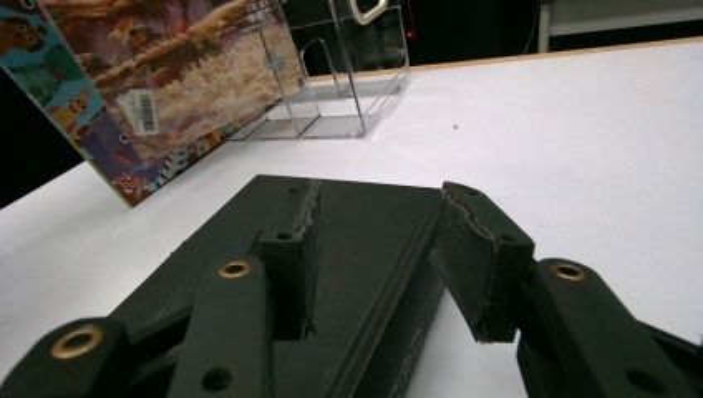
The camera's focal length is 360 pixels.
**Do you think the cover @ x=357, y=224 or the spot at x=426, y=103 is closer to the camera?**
cover @ x=357, y=224

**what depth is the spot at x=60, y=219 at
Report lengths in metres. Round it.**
0.39

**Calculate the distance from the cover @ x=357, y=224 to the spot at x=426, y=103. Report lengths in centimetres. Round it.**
23

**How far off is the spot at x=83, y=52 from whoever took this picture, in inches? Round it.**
12

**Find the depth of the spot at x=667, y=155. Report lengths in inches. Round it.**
9

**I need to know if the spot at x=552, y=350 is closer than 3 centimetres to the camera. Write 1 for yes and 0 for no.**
0

